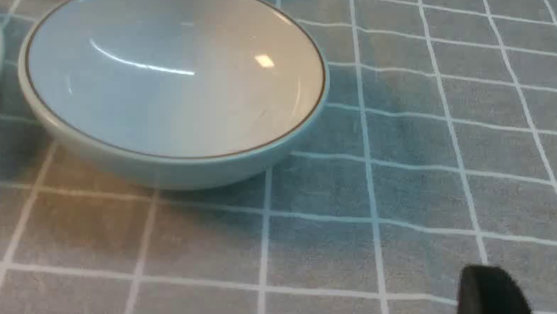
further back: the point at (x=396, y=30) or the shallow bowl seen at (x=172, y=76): point at (x=396, y=30)
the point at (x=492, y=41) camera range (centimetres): 40.6
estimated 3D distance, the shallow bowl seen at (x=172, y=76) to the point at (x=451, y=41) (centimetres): 18.1
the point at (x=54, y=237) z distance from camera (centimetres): 26.3
